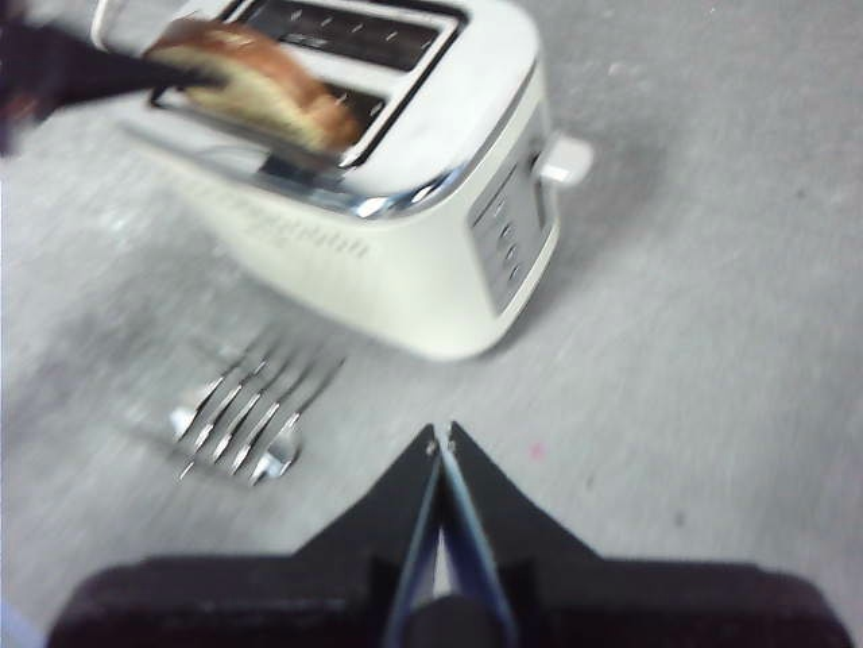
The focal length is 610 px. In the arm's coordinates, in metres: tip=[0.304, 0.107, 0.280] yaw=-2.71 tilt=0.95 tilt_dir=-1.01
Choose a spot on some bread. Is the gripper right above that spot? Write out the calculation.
Bread: at (267, 93)
Spot straight below the gripper: (523, 625)
Offset right in the image ≈ -0.099 m
Offset up in the image ≈ 0.214 m
Image right, in the arm's axes = (cos(yaw), sin(yaw)) = (cos(-2.71), sin(-2.71)) = (-0.908, -0.418)
Image up, in the arm's axes = (-sin(yaw), cos(yaw)) = (0.418, -0.908)
Move = offset right × image right + offset up × image up = -0.099 × (-0.908, -0.418) + 0.214 × (0.418, -0.908) = (0.179, -0.153) m
New position = tip + move = (0.304, 0.107) + (0.179, -0.153) = (0.483, -0.046) m
Length of the move = √(0.179² + (-0.153)²) = 0.235 m
Lined up (within 0.02 m)? 0.235 ≥ 0.02, so no
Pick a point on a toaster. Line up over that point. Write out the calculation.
Toaster: at (414, 235)
Spot straight below the gripper: (523, 625)
Offset right in the image ≈ -0.032 m
Offset up in the image ≈ 0.150 m
Image right, in the arm's axes = (cos(yaw), sin(yaw)) = (cos(-2.71), sin(-2.71)) = (-0.908, -0.418)
Image up, in the arm's axes = (-sin(yaw), cos(yaw)) = (0.418, -0.908)
Move = offset right × image right + offset up × image up = -0.032 × (-0.908, -0.418) + 0.150 × (0.418, -0.908) = (0.092, -0.123) m
New position = tip + move = (0.304, 0.107) + (0.092, -0.123) = (0.396, -0.016) m
Length of the move = √(0.092² + (-0.123)²) = 0.154 m
Lined up already (within 0.02 m)? 0.154 ≥ 0.02, so no
